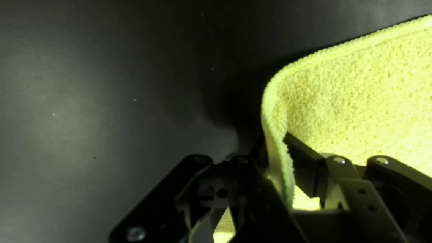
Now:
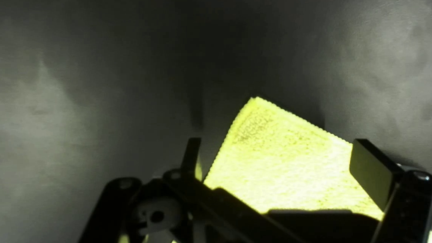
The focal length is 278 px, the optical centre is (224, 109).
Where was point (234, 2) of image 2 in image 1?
out of view
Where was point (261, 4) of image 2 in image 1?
out of view
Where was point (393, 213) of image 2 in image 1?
on the gripper
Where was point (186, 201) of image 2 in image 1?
on the gripper
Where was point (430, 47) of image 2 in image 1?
out of view
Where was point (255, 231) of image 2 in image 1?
on the gripper
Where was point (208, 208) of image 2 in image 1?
on the gripper
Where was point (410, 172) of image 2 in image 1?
on the gripper
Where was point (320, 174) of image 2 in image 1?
out of view
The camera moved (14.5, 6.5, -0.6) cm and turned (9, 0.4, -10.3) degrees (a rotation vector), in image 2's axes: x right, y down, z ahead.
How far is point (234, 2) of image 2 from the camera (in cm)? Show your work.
In image 1: out of view, so can't triangulate
Estimated depth ≈ 16.0 cm
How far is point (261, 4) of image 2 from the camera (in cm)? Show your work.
In image 1: out of view, so can't triangulate
Estimated depth ≈ 16.0 cm
